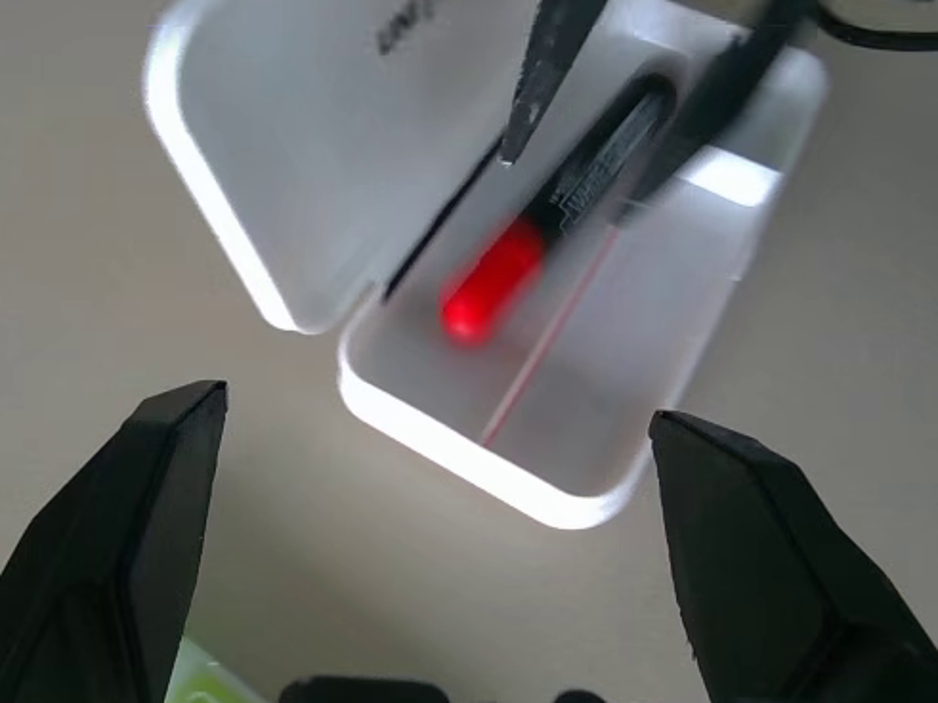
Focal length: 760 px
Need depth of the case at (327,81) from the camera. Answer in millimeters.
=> 182 mm.
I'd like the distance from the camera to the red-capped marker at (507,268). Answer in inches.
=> 8.4 in.
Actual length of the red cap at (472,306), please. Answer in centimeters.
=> 4.0 cm.
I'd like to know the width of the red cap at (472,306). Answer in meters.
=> 0.013 m.
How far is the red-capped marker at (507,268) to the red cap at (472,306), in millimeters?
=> 16 mm.
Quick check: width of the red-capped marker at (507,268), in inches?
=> 0.6 in.
